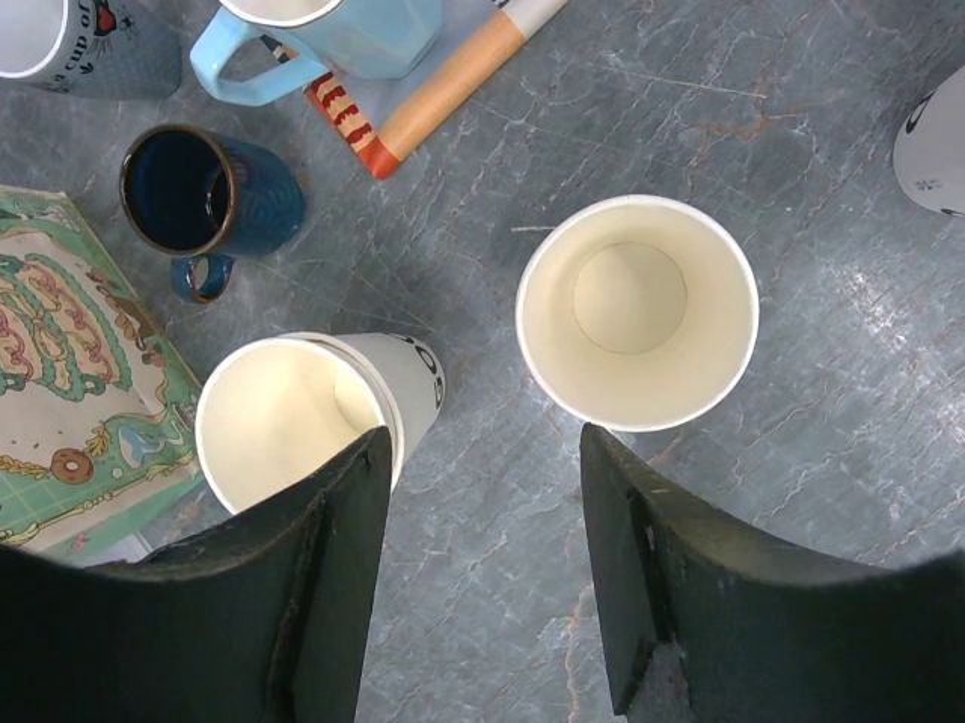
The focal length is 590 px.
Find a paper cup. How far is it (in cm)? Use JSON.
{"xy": [638, 297], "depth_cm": 32.0}
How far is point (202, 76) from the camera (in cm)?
24.9
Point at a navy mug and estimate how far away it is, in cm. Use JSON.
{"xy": [208, 196], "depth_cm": 34.3}
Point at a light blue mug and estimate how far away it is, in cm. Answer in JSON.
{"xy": [367, 38], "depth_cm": 25.3}
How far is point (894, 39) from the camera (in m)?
0.281
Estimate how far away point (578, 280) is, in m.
0.325
